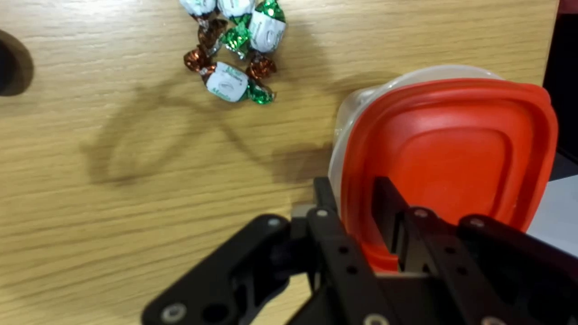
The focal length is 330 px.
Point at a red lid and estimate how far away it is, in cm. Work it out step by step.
Pixel: (454, 136)
Endpoints: (341, 196), (557, 130)
Apparent span = sqrt((557 - 341)^2 + (196 - 130)^2) = 226 px
True span ≈ 11.6 cm
Depth = focal length * true span / apparent span = 330 * 11.6 / 226 = 16.9 cm
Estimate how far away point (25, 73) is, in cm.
18.7
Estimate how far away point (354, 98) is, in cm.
21.7
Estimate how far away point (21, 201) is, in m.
0.217
